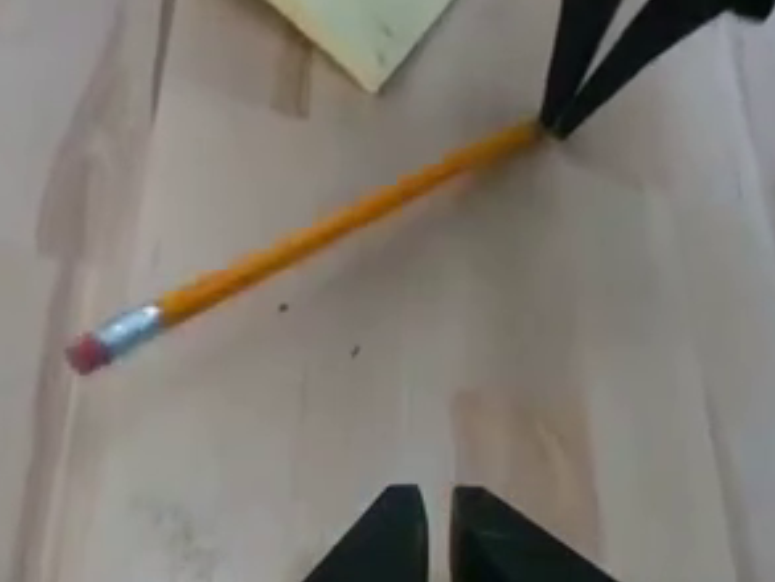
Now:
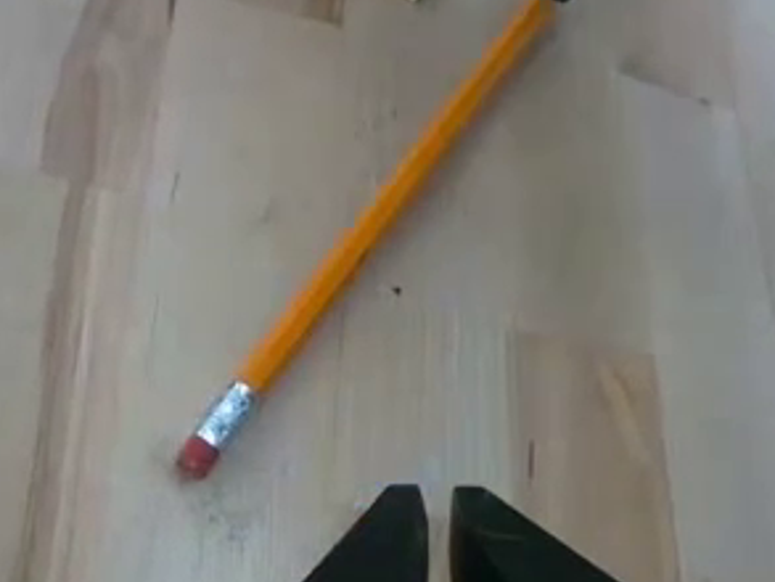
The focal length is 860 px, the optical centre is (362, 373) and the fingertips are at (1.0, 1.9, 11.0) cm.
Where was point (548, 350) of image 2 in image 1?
[489, 409]
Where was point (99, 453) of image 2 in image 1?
[83, 498]
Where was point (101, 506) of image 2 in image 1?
[85, 545]
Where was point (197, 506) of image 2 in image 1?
[170, 547]
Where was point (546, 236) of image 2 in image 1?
[492, 305]
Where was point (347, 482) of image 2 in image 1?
[305, 531]
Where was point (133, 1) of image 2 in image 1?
[120, 99]
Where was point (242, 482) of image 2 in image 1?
[212, 526]
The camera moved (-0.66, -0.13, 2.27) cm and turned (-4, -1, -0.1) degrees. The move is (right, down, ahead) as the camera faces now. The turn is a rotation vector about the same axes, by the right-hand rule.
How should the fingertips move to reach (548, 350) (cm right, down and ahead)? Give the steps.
Same point in image 1: (489, 409)
Lens distortion: small
Without the rotation = (489, 409) rotated by (4, 1, 0.1) degrees = (504, 349)
Shift in x = 504 − 548 = -44 px
Pixels from centre = 504 − 362 = 142 px
Depth = (focal length × move right − pixels from centre × move ahead) ÷ shift = (860 × (-0.66) − 142 × 2.27) ÷ (-44) = (-567.6 − 322.34) ÷ (-44) = -889.94 ÷ (-44) = 20.2 cm
Right of the camera = (x − centre x) × depth ÷ focal length = (548 − 362) × 20.2 ÷ 860 = 4.4 cm
Down from the camera = (y − centre y) × depth ÷ focal length = (350 − 373) × 20.2 ÷ 860 = -0.5 cm
Offset = (right, down, depth) − fingertips = (4.4, -0.5, 20.2) − (1.0, 1.9, 11.0) = (3.4, -2.4, 9.2) cm
Would the fingertips close on that exact spot? no
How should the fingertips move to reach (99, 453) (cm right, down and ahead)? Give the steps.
Same point in image 1: (83, 498)
Lens distortion: small, but there's too little parallax to triangulate reliably
Estimated depth ≈ 16.4 cm
Right of the camera = (x − centre x) × depth ÷ focal length = (99 − 362) × 16.4 ÷ 860 = -5.0 cm
Down from the camera = (y − centre y) × depth ÷ focal length = (453 − 373) × 16.4 ÷ 860 = 1.5 cm
Offset = (right, down, depth) − fingertips = (-5.0, 1.5, 16.4) − (1.0, 1.9, 11.0) = (-6.0, -0.4, 5.4) cm
Would the fingertips close on that exact spot? no
